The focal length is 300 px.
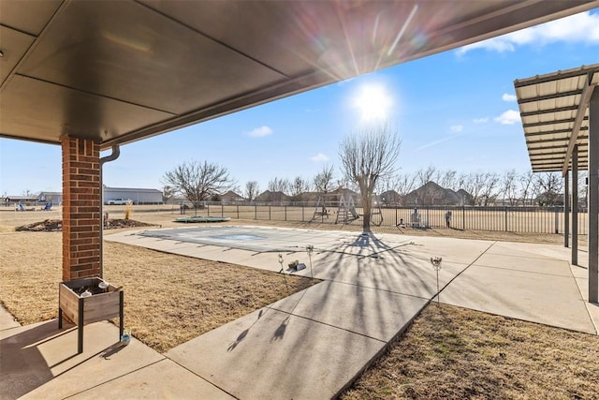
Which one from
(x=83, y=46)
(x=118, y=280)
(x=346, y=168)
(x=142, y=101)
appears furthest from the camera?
(x=346, y=168)

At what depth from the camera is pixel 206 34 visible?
1.66 meters

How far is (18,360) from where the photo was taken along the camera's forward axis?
251cm

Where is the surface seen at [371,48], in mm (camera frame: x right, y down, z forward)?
(428, -907, 1776)

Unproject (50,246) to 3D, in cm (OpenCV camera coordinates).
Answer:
(-741, 139, 883)

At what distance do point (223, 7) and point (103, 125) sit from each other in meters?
2.79

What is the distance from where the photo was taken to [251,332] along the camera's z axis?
307 cm

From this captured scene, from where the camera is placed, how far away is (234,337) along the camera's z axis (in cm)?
295

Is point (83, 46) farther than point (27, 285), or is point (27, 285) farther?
point (27, 285)

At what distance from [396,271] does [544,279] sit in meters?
2.40

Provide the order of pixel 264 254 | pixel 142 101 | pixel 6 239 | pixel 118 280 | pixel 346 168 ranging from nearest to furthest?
pixel 142 101
pixel 118 280
pixel 264 254
pixel 6 239
pixel 346 168

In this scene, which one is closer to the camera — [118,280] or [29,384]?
[29,384]

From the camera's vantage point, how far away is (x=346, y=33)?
5.43 feet

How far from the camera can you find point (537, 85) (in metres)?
4.25

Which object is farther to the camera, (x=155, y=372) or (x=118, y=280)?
(x=118, y=280)

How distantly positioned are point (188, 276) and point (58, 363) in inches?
112

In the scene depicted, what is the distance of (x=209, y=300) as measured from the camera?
13.3 ft

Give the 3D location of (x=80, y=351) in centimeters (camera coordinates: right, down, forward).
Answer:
(-194, 134, 263)

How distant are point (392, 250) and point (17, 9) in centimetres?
806

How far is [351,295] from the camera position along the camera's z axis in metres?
4.25

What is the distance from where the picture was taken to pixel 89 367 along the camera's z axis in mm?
2402

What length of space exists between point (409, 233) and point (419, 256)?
19.4 feet

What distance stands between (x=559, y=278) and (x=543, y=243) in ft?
18.6
